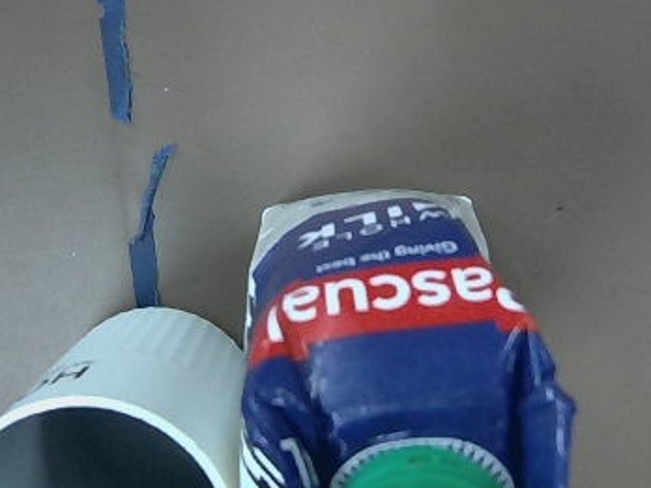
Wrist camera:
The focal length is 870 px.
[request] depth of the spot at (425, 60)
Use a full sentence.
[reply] In this image, the depth of the spot at (425, 60) is roughly 304 mm.
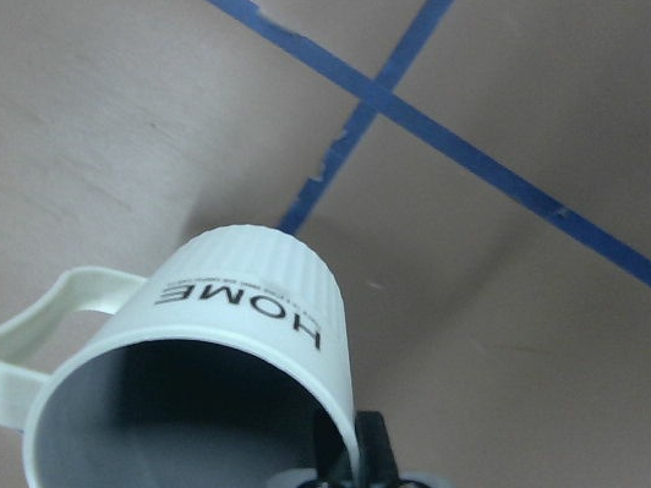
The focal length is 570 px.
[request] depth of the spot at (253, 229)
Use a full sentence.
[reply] In this image, the depth of the spot at (253, 229) is roughly 209 mm.
